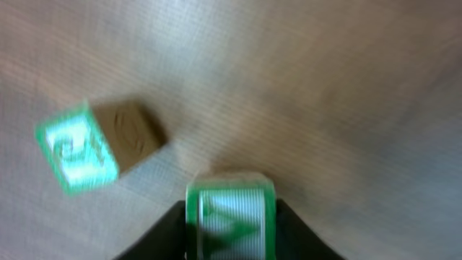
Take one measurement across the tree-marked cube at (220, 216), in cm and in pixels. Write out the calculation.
Real size: about 3.1 cm
Edges: (186, 216), (275, 216)
Size in pixels = 275 - 186 = 89 px
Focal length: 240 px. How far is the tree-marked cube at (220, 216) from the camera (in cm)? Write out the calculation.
Depth = focal length * real size / size in pixels = 240 * 3.1 / 89 = 8.4 cm
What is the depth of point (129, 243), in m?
0.138
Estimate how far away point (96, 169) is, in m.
0.093
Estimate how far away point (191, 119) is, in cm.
11.2
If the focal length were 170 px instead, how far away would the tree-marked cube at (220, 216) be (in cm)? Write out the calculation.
Depth = focal length * real size / size in pixels = 170 * 3.1 / 89 = 5.9 cm
